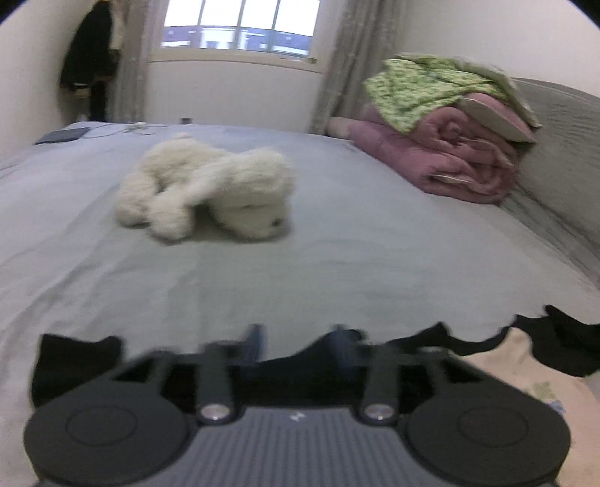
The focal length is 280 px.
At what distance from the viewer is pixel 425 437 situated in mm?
51

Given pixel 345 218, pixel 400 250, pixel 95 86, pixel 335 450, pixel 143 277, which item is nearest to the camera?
pixel 335 450

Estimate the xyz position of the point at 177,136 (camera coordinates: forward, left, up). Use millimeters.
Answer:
(435, 216, 229)

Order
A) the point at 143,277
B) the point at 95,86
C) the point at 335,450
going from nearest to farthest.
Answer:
1. the point at 335,450
2. the point at 143,277
3. the point at 95,86

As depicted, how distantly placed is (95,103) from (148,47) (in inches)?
24.51

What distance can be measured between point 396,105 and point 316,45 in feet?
5.274

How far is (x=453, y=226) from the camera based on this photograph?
605mm

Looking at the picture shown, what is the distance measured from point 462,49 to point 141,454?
207.6cm

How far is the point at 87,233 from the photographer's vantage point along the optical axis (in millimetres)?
319

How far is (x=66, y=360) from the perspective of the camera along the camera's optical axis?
0.531 feet

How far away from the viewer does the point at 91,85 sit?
1.360 meters

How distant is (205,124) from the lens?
6.645 ft

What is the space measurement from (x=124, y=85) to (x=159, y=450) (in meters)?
2.489

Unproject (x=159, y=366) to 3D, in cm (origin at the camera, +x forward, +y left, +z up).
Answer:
(8.2, 4.7, -3.5)

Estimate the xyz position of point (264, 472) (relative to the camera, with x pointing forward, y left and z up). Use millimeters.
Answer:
(45, 7, -42)

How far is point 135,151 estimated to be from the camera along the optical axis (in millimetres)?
681

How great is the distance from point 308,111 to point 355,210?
192.7 centimetres

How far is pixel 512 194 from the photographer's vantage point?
865 millimetres

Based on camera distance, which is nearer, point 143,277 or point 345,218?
point 143,277

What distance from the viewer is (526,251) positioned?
22.66 inches

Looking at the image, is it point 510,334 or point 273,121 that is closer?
point 510,334

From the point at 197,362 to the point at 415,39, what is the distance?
251.9cm

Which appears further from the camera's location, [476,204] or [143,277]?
[476,204]
